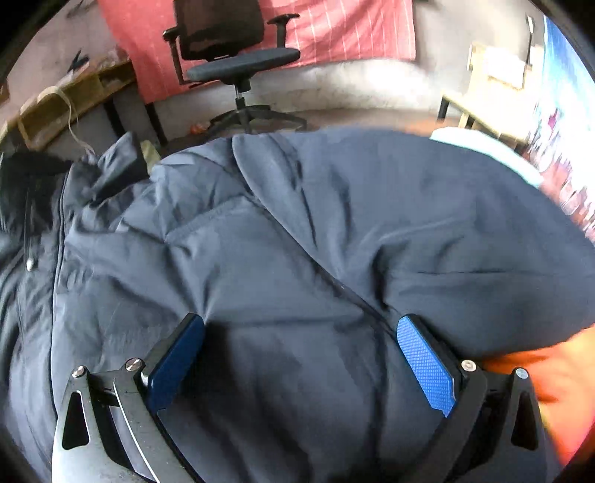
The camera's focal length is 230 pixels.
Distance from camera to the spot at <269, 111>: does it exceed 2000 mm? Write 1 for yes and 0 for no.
0
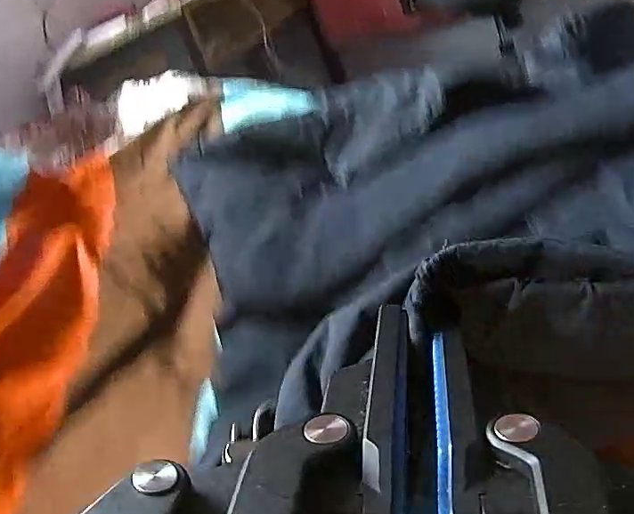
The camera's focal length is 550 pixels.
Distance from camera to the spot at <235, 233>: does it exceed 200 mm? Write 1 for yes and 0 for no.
1
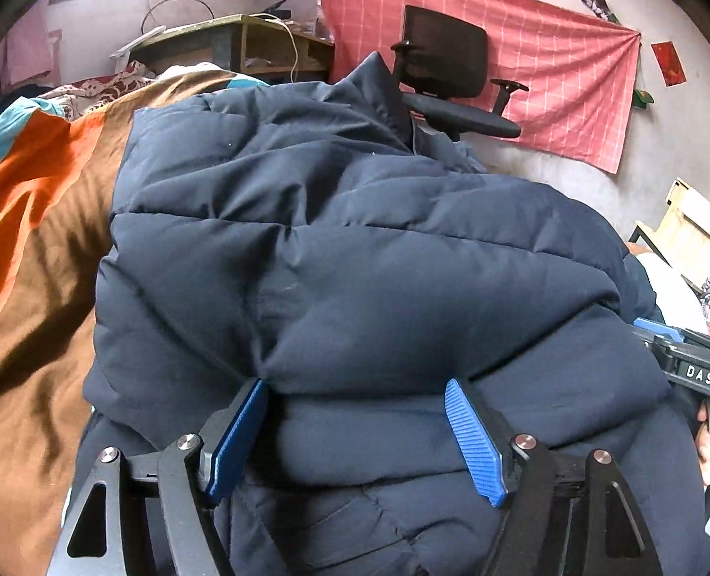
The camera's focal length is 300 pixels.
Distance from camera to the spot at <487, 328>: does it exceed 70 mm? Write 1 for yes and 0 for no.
1
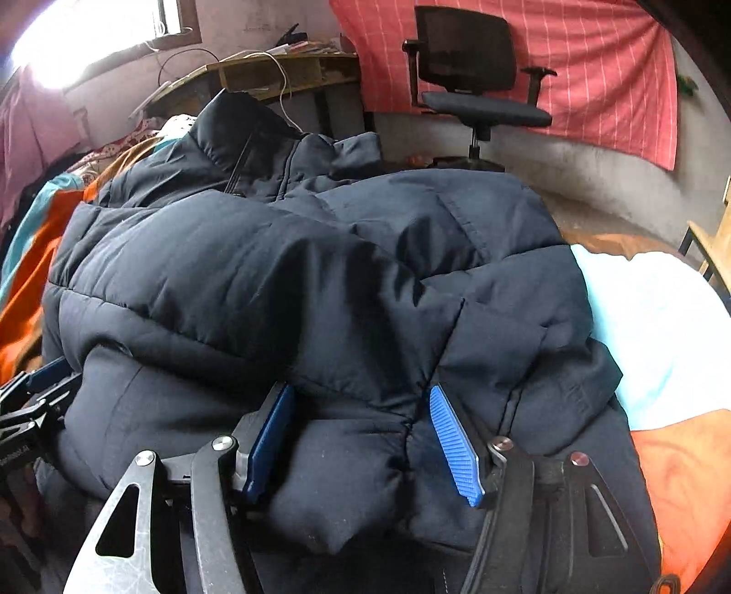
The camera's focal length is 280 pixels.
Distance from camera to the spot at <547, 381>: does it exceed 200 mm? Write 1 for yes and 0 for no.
0
